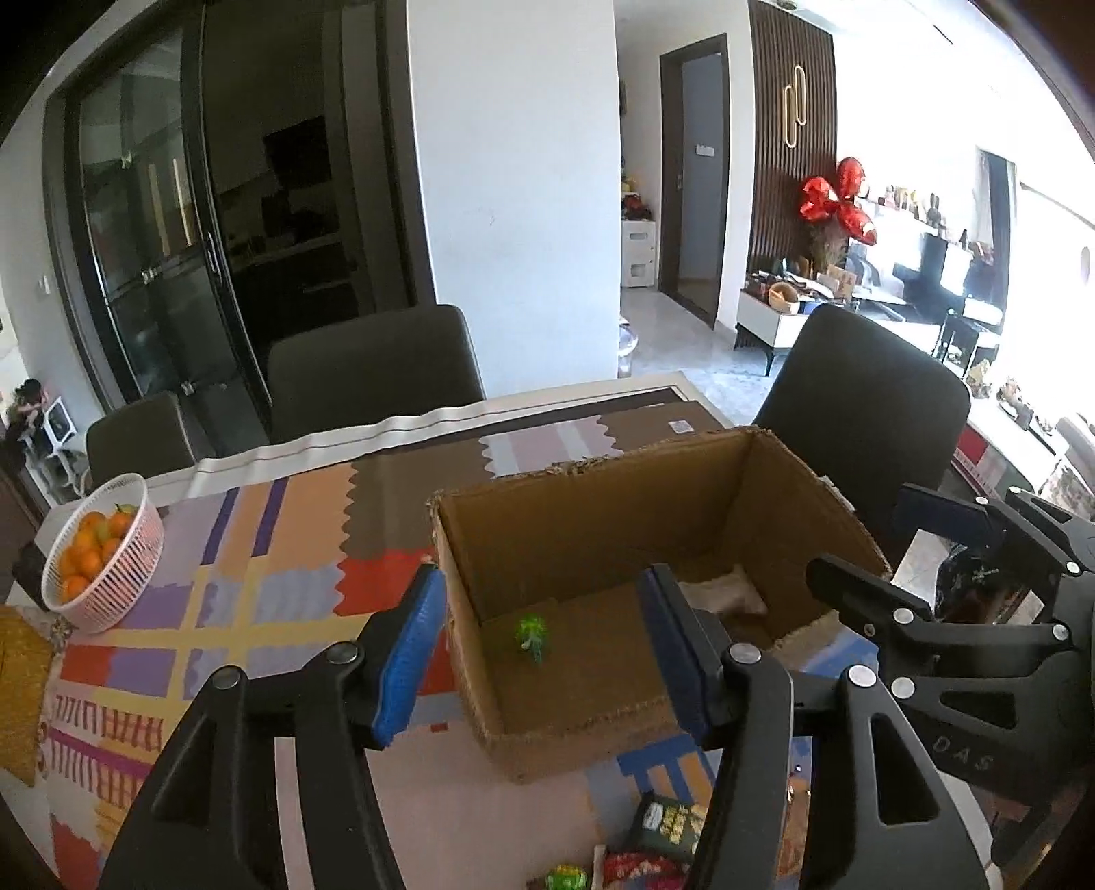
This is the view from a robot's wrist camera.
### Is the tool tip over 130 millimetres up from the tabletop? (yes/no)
Yes.

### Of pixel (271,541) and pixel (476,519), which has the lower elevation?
pixel (271,541)

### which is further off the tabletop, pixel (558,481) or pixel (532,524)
pixel (558,481)

